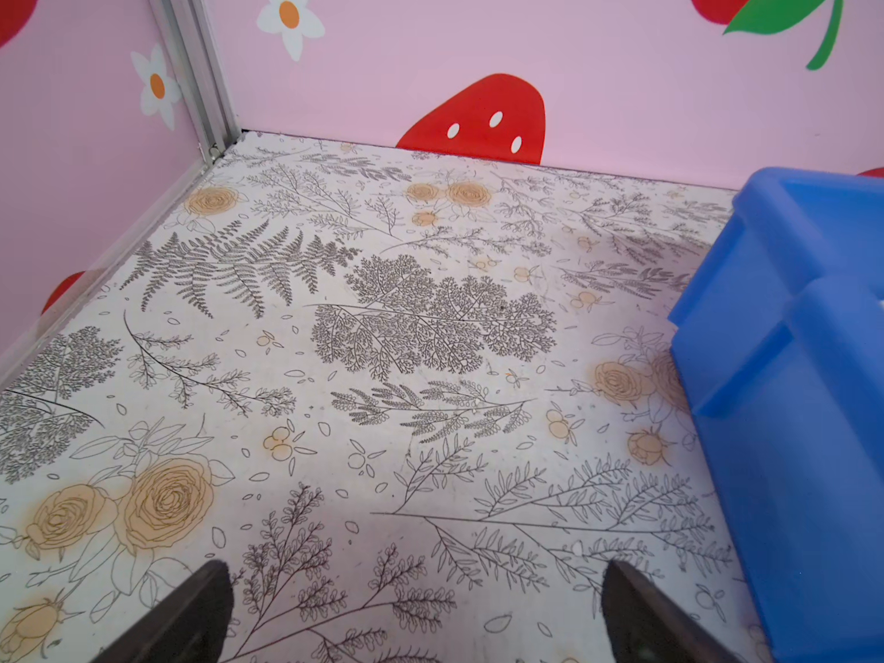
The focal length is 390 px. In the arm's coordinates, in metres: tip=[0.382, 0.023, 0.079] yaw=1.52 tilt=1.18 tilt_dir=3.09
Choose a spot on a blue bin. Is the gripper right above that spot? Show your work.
Blue bin: pixel (820, 510)
Spot straight below the gripper: (414, 634)
Offset right in the picture ≈ 0.136 m
Offset up in the picture ≈ 0.025 m
Picture right, in the arm's axes = (cos(yaw), sin(yaw)) = (cos(1.52), sin(1.52)) = (0.051, 0.999)
Picture up, in the arm's axes = (-sin(yaw), cos(yaw)) = (-0.999, 0.051)
Move = offset right · picture right + offset up · picture up = 0.136 · (0.051, 0.999) + 0.025 · (-0.999, 0.051) = (-0.018, 0.137) m
New position = tip + move = (0.382, 0.023) + (-0.018, 0.137) = (0.364, 0.160) m
Distance to move = √((-0.018)² + 0.137²) = 0.138 m
Lined up (within 0.02 m)? 0.138 ≥ 0.02, so no
